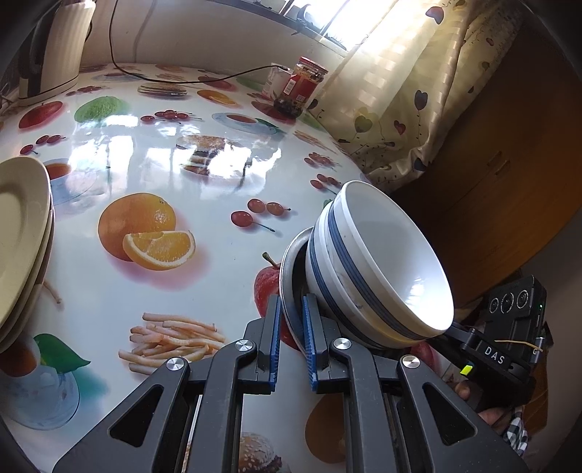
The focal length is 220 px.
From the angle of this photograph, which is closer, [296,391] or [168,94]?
[296,391]

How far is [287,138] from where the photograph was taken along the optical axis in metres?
0.345

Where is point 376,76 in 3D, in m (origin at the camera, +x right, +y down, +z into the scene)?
(0.232, -0.443, 0.435)

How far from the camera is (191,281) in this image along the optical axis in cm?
13.9

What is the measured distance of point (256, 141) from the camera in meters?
0.288

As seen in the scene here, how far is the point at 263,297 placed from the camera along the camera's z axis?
0.524 ft

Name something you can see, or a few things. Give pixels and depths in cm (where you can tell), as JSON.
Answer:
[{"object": "metal bowl", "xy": [291, 277], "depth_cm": 12.3}, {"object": "red-labelled jar", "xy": [302, 87], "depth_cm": 36.8}, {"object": "curtain", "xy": [400, 91]}, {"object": "kettle", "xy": [55, 47]}]

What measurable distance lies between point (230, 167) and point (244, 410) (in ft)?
0.729

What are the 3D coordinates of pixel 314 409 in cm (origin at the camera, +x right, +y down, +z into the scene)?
(1.7, 11.5, 12.3)

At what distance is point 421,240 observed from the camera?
159 millimetres

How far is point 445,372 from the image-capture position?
0.207m

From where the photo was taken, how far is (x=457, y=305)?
77.3 cm

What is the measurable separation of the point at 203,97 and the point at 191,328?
14.66 inches

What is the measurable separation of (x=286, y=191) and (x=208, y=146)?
0.107 metres

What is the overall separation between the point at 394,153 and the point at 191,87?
0.595 meters

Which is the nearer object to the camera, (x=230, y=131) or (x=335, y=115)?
(x=230, y=131)

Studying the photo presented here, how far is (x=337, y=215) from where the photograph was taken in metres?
0.104

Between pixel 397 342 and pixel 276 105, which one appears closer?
pixel 397 342
